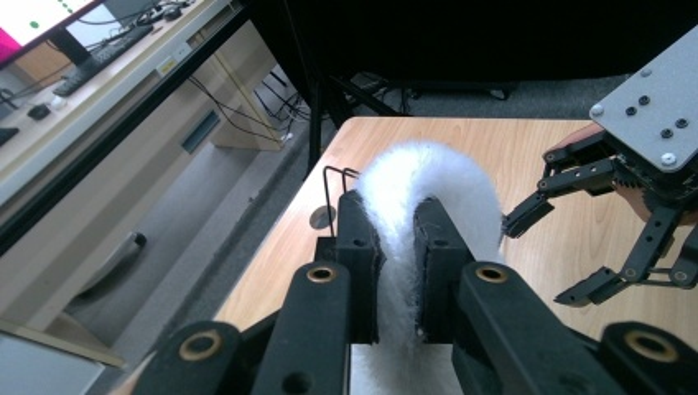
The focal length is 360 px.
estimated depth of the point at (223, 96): 1.59 meters
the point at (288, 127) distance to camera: 1.99 meters
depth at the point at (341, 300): 0.06 meters
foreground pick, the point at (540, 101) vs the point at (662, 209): the point at (662, 209)
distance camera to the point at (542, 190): 0.27 meters
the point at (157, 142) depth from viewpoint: 1.38 meters
